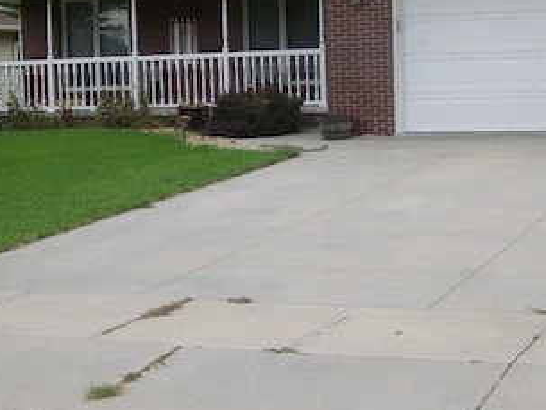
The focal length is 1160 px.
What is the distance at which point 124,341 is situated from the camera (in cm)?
798

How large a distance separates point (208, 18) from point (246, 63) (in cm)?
215

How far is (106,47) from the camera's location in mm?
23596

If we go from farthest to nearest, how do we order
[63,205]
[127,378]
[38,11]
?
[38,11]
[63,205]
[127,378]

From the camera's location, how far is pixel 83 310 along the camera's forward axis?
8.87m

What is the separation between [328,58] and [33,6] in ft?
28.8

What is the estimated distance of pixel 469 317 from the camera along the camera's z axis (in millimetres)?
8040

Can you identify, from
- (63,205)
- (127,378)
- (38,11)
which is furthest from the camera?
(38,11)

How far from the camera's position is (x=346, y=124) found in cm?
1780

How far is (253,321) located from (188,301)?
844 mm

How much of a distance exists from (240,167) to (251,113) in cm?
380

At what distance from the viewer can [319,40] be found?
21613 millimetres

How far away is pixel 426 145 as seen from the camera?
16.4 m

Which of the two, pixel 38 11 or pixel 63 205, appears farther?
pixel 38 11

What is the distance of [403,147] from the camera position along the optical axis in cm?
1638

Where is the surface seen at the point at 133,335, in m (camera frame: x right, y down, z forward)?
(-0.97, 0.90, 8.09)

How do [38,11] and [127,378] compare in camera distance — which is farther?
[38,11]

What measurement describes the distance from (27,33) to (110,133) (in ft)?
19.9

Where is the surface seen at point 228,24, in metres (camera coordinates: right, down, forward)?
(-0.86, -3.47, 22.19)

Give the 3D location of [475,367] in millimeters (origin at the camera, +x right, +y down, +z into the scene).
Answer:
(1199, 964, 6939)

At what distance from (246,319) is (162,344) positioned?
30.4 inches

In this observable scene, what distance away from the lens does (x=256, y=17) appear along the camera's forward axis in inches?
882
